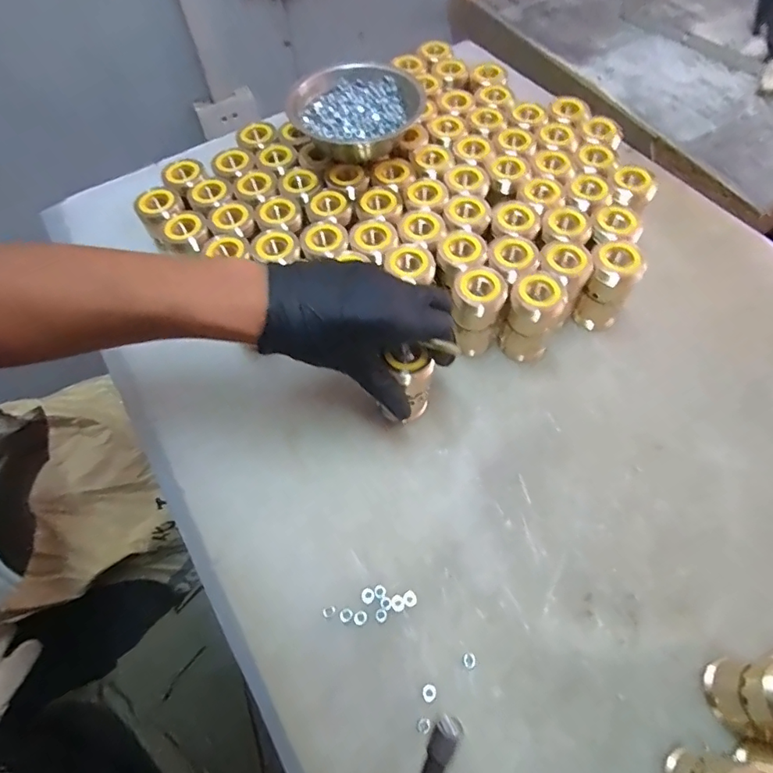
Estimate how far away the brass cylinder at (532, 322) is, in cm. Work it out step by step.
Edge pixels: (549, 274), (511, 359)
True size ≈ 7.8 cm
Size in the image = sqrt((549 - 511)^2 + (359 - 274)^2) = 93 px
Focal length ≈ 490 px
Distance from the camera = focal length * true size / size in the image = 490 * 7.8 / 93 = 41.1 cm
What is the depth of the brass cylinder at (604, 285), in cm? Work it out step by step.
Edge pixels: (629, 242), (583, 328)
True size ≈ 8.3 cm
Size in the image = sqrt((629 - 583)^2 + (328 - 242)^2) = 98 px
Distance from the camera = focal length * true size / size in the image = 490 * 8.3 / 98 = 41.5 cm
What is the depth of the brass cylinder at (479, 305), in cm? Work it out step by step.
Edge pixels: (473, 268), (481, 354)
True size ≈ 7.3 cm
Size in the image = sqrt((481 - 473)^2 + (354 - 268)^2) = 86 px
Distance from the camera = focal length * true size / size in the image = 490 * 7.3 / 86 = 41.6 cm
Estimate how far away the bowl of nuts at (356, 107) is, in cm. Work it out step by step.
Edge pixels: (287, 111), (423, 111)
True size ≈ 13.2 cm
Size in the image = 423 - 287 = 136 px
Distance from the camera = focal length * true size / size in the image = 490 * 13.2 / 136 = 47.6 cm
